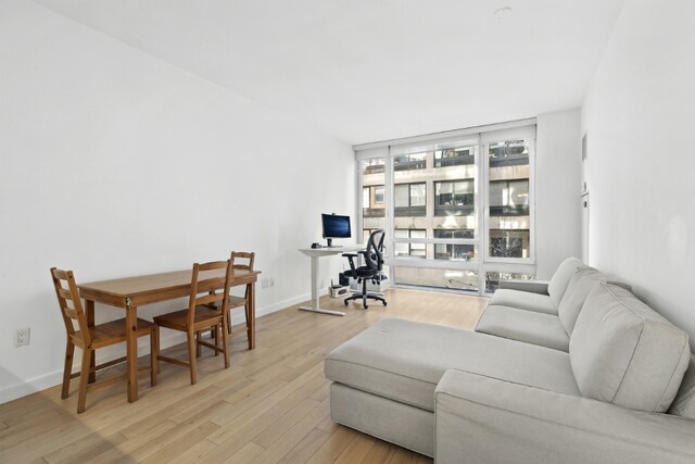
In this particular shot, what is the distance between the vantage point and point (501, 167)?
5113 millimetres

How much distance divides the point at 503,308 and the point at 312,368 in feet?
5.41

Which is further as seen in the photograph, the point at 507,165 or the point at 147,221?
the point at 507,165

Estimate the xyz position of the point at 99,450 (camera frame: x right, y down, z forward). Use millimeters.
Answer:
(-1282, 1128, 1693)

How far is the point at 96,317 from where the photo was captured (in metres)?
2.59

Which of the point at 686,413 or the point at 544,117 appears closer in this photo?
the point at 686,413

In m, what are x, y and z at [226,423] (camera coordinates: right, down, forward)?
(-0.71, 1.12, 1.93)

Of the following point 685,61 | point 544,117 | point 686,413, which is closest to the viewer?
point 686,413

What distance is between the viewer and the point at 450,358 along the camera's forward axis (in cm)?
168

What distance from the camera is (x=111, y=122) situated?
2.71 m

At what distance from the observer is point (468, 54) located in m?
2.94

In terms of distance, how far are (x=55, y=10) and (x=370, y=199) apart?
476 centimetres

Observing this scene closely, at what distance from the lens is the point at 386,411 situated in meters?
1.66

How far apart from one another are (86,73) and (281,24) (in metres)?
1.58

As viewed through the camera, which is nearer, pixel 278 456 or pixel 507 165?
pixel 278 456

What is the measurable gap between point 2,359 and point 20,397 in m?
0.29

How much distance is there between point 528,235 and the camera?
493 cm

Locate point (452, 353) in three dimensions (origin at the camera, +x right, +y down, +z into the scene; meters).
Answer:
(0.56, 0.64, 1.74)

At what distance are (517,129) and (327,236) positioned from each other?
128 inches

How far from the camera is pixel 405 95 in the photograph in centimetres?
384

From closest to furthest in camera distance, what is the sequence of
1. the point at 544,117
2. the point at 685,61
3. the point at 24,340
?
1. the point at 685,61
2. the point at 24,340
3. the point at 544,117

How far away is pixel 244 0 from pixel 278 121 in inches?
87.0

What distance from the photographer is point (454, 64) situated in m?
3.12
